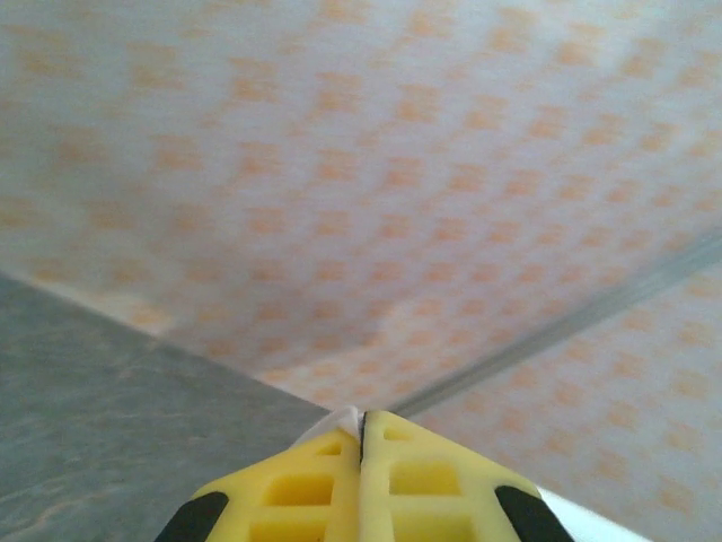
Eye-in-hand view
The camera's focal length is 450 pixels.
The estimated depth of the spot at (23,278) from the camera is 22 inches.
Checking the spot at (185,343) against the spot at (510,131), the one with less depth is the spot at (510,131).
In terms of distance to the camera, between the spot at (589,412) and the spot at (687,71) the larger belongs to the spot at (589,412).
The spot at (120,413) has a depth from the camera of 23 inches.
